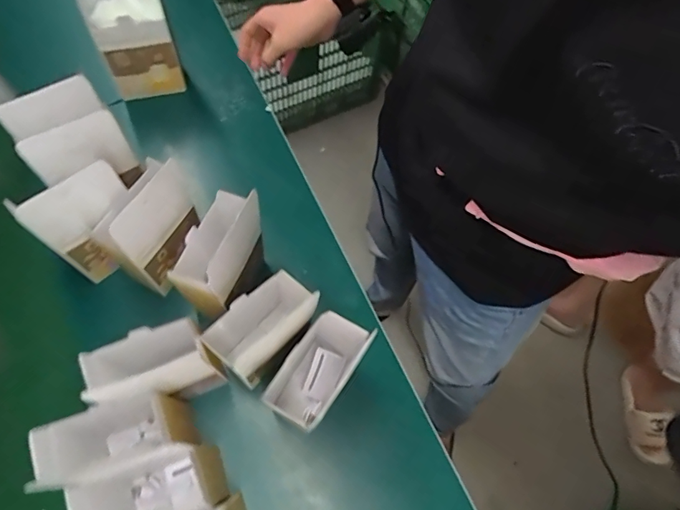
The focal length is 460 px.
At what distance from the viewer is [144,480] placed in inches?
23.45

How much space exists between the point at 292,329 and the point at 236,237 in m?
0.13

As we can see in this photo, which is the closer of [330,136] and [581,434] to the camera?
[581,434]

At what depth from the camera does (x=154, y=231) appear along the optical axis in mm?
585

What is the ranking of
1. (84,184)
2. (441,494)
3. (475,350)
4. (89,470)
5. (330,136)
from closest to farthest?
1. (89,470)
2. (84,184)
3. (441,494)
4. (475,350)
5. (330,136)

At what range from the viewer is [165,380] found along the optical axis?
0.52 meters

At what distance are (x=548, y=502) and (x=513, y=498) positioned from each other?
9.1 cm

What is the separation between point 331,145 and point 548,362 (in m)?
1.03

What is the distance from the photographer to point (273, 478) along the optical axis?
0.62 metres

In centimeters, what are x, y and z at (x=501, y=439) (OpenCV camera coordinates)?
(49.1, 56.6, 144.3)

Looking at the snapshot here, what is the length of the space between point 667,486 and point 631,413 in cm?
22.2

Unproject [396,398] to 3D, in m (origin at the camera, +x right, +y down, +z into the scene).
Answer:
(0.085, 0.219, 0.707)

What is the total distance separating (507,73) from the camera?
0.33 metres

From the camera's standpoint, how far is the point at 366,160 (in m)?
1.73

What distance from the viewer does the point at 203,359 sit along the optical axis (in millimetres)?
548

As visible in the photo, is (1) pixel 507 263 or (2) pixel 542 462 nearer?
(1) pixel 507 263

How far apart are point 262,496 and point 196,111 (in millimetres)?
660

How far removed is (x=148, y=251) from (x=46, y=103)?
228 millimetres

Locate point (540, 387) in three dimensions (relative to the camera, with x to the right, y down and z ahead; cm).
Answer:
(61.9, 41.1, 146.8)

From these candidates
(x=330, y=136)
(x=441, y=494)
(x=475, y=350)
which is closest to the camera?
(x=441, y=494)

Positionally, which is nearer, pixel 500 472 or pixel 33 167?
pixel 33 167

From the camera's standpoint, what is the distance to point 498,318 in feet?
2.16

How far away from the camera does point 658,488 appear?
135.3cm
